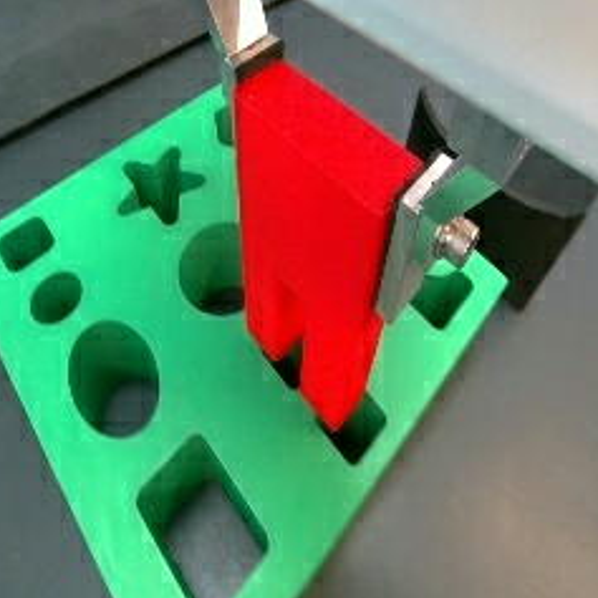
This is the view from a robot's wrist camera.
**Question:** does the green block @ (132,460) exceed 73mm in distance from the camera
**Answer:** yes

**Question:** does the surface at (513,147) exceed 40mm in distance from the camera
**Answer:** yes

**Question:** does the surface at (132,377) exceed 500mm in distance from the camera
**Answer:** no

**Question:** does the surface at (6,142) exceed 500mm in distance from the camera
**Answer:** no

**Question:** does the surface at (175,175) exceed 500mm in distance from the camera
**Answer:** no

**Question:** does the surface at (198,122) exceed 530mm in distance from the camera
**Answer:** no

